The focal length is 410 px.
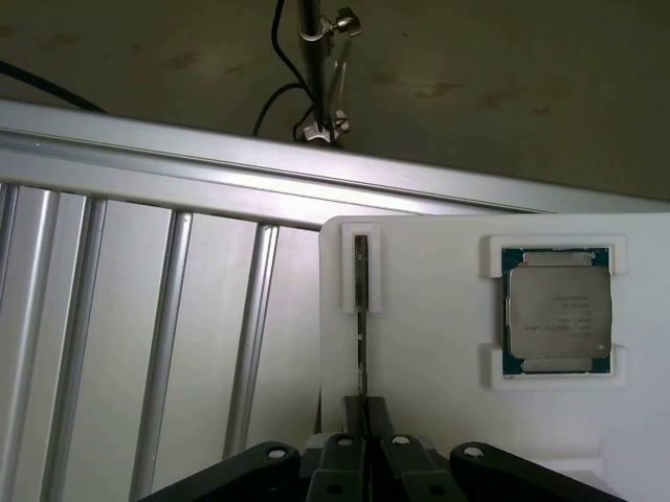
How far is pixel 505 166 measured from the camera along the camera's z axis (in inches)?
41.74

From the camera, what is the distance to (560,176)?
41.89 inches

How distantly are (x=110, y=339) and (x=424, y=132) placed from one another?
1000 millimetres

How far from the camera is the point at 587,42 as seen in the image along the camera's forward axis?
3.564 ft

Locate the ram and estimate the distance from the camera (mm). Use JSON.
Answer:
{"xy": [361, 315], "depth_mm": 168}

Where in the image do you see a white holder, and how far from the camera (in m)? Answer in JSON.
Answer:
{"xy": [428, 335], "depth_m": 0.180}

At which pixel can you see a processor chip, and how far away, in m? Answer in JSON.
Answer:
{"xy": [556, 307], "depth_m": 0.167}

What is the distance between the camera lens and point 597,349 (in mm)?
167

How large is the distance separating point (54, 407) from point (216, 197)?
0.121 metres

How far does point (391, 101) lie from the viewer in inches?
41.72

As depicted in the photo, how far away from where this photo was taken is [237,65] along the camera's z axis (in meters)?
1.054

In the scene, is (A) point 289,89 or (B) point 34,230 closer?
(B) point 34,230

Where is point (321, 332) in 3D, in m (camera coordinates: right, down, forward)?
(-0.005, 0.034, 0.183)

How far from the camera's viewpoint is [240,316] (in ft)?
0.617

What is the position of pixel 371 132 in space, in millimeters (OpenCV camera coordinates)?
(95, -317, 1054)

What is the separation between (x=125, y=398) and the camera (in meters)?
0.186

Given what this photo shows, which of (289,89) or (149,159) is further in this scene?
(289,89)

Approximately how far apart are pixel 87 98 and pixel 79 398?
1.102 meters

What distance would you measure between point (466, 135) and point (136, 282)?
3.371 feet
